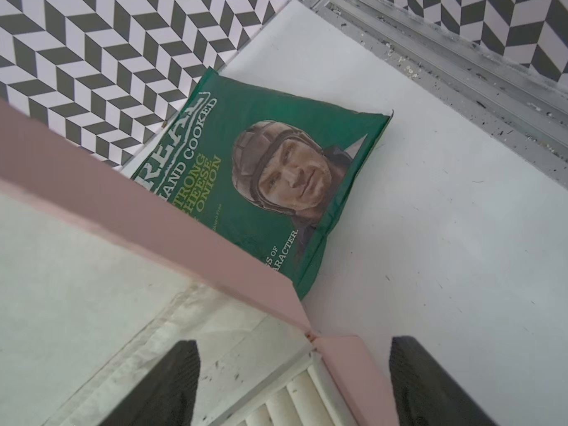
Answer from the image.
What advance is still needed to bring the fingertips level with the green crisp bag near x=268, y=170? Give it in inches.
I'd say 6.4 inches.
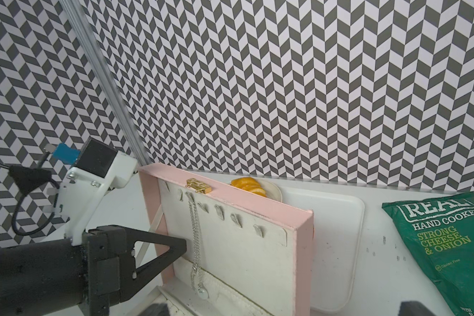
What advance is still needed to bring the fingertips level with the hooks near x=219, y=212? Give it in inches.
I'd say 5.5 inches.
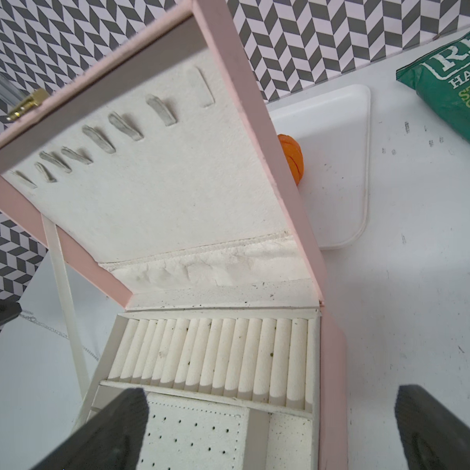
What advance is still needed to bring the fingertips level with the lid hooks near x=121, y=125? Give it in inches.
I'd say 3.8 inches.
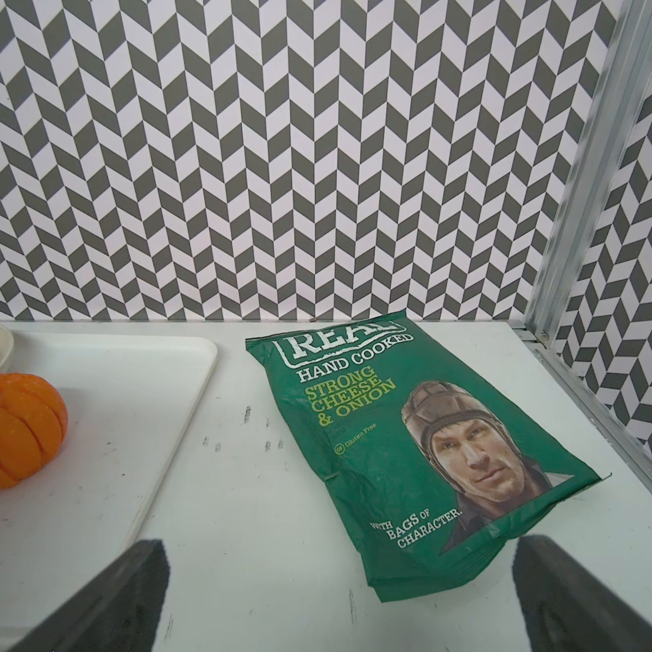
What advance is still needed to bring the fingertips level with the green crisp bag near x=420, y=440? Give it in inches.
I'd say 5.7 inches.
